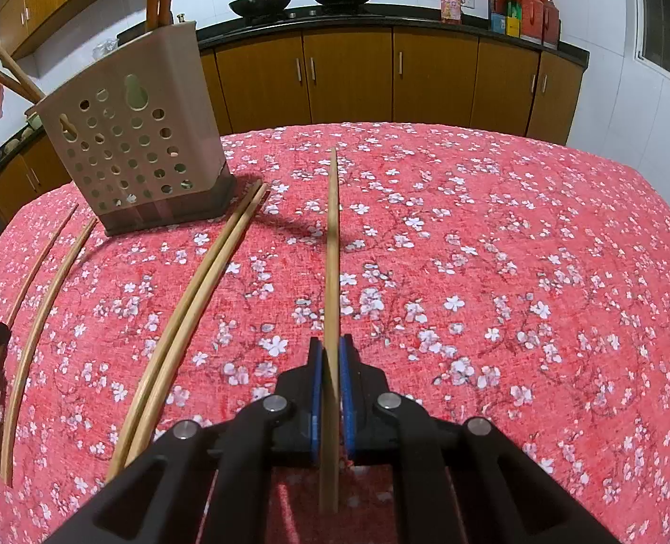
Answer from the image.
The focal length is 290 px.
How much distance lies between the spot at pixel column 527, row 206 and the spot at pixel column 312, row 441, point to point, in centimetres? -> roughly 23.6 centimetres
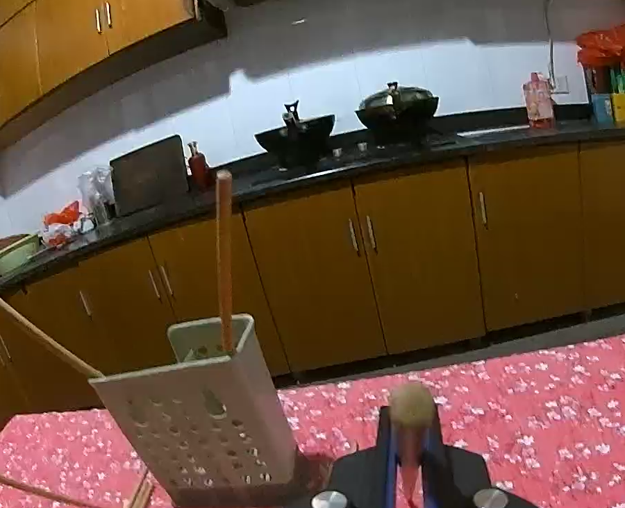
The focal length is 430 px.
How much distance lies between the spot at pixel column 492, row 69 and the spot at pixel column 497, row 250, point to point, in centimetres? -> roughly 93.4 centimetres
